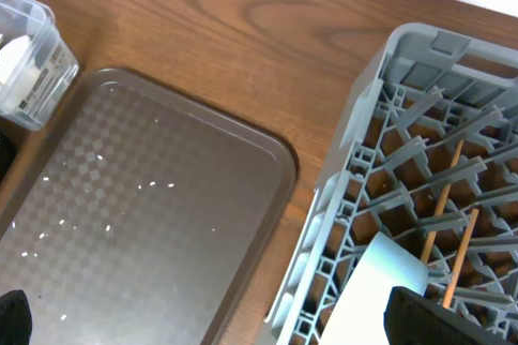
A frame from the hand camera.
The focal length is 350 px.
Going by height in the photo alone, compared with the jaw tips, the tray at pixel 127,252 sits higher.
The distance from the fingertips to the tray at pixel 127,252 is 0.328m.
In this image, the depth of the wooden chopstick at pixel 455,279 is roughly 0.353m.
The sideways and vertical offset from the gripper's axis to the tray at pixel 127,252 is 0.096m to the left and 0.163m down.
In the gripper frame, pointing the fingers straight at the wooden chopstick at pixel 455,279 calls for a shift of 0.251m to the right and 0.157m down.
